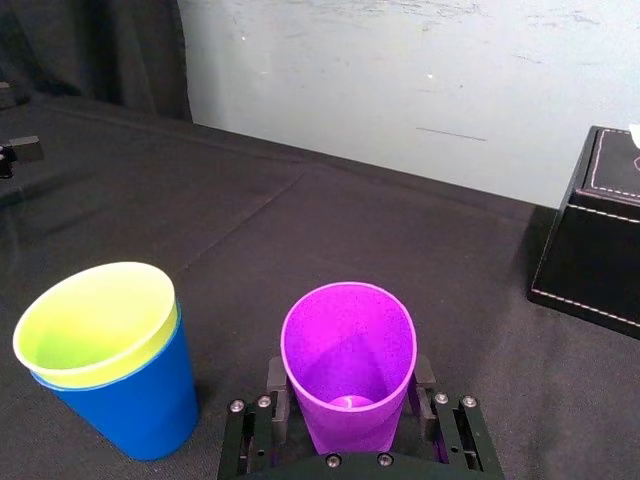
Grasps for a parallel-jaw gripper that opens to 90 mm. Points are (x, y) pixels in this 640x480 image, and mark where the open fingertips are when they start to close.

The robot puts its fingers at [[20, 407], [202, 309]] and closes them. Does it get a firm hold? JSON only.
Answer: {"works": true}

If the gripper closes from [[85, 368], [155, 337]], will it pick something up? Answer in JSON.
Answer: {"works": false, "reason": "too_narrow"}

